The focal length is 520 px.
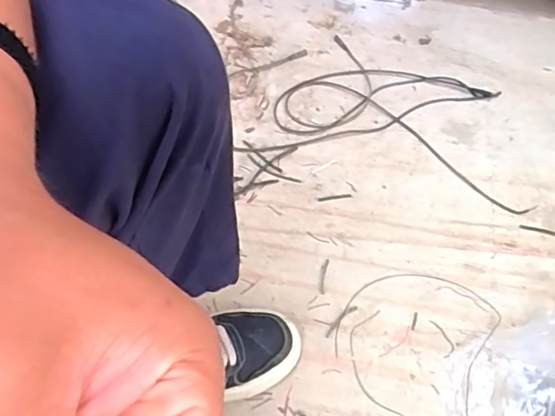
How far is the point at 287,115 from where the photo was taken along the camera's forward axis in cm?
88.8

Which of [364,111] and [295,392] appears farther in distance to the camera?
[364,111]

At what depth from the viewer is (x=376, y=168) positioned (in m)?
0.820

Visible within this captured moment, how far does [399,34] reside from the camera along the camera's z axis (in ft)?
3.235

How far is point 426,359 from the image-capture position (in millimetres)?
658

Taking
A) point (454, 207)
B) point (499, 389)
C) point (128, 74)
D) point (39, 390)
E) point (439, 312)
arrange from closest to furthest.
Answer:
1. point (39, 390)
2. point (128, 74)
3. point (499, 389)
4. point (439, 312)
5. point (454, 207)

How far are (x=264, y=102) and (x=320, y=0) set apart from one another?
307 millimetres

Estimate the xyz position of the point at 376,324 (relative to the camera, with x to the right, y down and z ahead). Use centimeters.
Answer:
(13.1, 15.3, 68.6)

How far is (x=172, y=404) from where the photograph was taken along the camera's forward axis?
11.0cm

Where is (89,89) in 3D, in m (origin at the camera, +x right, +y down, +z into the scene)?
(-0.090, -0.057, 0.256)

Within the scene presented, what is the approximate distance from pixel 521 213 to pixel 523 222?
1.6 cm

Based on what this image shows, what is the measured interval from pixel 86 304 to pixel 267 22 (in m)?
0.984

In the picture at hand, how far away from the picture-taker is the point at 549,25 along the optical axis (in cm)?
100.3

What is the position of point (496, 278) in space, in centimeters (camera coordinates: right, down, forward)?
(30.4, 9.8, 71.7)

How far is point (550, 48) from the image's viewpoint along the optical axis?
95.4 centimetres

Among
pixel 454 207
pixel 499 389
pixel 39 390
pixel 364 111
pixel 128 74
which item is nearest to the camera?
pixel 39 390

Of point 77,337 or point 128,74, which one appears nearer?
point 77,337

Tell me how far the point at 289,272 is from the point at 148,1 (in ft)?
1.643

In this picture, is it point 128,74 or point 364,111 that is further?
point 364,111

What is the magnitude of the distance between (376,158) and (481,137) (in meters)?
0.186

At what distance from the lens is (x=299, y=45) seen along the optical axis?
38.59 inches

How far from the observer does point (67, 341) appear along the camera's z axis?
103mm

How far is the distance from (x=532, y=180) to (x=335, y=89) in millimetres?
355
